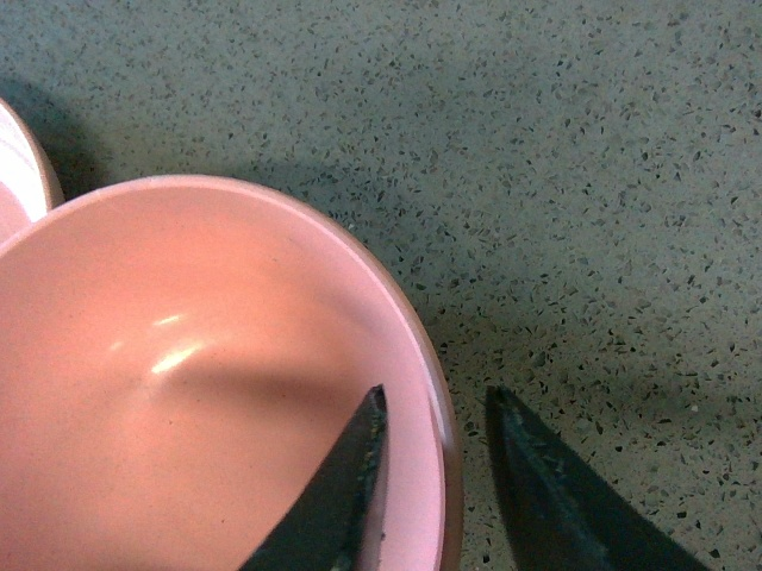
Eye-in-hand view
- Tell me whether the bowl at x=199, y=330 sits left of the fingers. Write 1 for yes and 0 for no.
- 1
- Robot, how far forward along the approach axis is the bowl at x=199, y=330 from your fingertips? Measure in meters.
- 0.045 meters.
